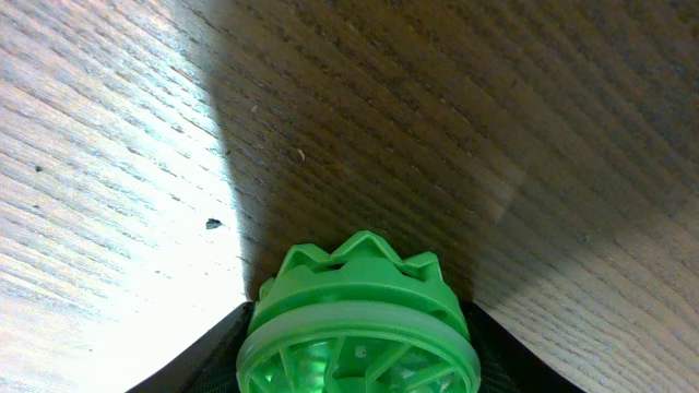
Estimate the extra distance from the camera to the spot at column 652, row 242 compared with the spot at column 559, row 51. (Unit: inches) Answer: 0.9
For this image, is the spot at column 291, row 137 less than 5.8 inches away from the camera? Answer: Yes
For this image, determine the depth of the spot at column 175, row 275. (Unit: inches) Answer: 3.5
